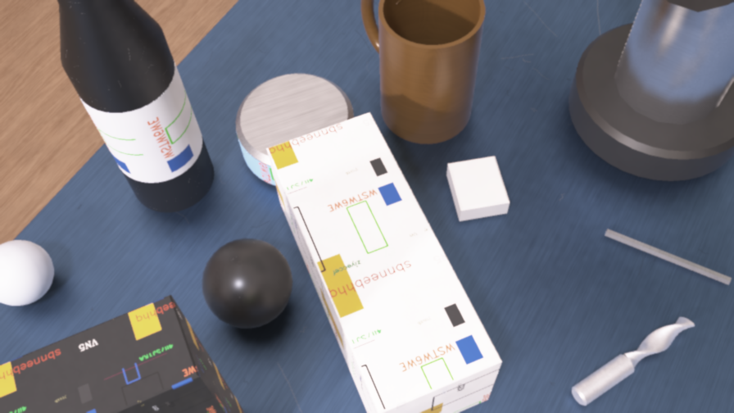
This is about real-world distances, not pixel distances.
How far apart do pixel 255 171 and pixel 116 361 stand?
25.8cm

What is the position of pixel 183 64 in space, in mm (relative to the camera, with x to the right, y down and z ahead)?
(-149, -116, 606)

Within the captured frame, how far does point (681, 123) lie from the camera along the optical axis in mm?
516

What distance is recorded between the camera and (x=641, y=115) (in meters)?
0.521

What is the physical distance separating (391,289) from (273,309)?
3.22 inches

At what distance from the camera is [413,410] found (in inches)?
16.05

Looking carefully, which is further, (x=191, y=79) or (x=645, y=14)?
(x=191, y=79)

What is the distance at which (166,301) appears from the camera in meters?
0.310

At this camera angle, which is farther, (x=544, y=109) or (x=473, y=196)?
(x=544, y=109)

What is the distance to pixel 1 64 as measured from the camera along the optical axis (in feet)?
5.778

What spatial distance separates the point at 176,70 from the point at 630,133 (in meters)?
0.306

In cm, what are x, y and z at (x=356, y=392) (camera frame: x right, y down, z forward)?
(-0.6, 11.6, 46.3)

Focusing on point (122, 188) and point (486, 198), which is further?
point (122, 188)

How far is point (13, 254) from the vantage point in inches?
18.60

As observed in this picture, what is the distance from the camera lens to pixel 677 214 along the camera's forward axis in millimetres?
520

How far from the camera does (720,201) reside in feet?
1.721

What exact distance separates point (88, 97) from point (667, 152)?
0.373 m
